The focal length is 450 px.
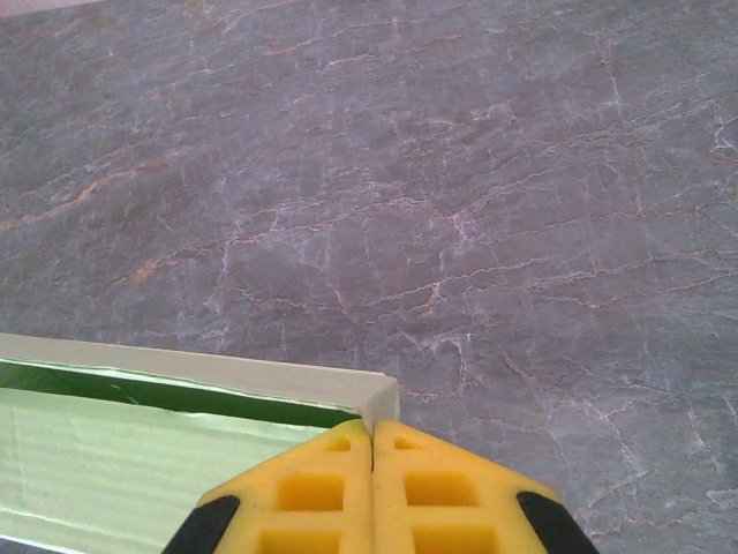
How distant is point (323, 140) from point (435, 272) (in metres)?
0.135

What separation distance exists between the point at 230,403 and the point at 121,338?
0.196m

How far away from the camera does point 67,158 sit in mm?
385

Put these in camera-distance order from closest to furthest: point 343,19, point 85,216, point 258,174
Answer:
1. point 258,174
2. point 85,216
3. point 343,19

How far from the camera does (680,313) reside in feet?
0.663

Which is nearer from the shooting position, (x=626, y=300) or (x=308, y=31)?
(x=626, y=300)

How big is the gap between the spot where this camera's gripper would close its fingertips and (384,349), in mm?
137

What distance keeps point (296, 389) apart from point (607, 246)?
0.605 ft

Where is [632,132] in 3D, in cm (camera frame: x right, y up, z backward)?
(14.7, 8.0, -25.3)

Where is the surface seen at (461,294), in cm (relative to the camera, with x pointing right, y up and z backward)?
(4.6, -1.1, -23.3)

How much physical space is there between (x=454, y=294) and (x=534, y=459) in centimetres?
8.5

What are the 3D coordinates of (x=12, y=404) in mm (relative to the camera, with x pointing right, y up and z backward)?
(-111, -40, -137)

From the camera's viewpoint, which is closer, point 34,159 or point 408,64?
point 408,64

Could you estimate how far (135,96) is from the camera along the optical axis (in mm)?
405

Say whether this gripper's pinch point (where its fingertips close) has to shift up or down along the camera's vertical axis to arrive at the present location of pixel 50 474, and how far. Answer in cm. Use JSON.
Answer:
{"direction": "down", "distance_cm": 2.3}

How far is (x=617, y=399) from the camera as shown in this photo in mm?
192

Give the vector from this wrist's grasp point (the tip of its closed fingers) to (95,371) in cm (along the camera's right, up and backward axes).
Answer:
(-7.7, 0.8, -2.9)

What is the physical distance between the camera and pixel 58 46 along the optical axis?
493mm

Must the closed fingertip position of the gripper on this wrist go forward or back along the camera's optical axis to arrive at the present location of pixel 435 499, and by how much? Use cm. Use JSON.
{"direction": "back", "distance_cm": 2.0}

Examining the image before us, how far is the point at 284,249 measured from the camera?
0.910ft

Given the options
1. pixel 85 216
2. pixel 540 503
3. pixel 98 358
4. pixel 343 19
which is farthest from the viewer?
pixel 343 19

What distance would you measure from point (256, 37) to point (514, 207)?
293 mm

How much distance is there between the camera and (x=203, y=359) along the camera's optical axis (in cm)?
12.9

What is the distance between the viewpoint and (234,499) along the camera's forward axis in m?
0.064

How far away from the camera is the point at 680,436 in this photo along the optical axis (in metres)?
0.180

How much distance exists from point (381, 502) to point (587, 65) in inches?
12.15

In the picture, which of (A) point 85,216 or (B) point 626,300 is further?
(A) point 85,216
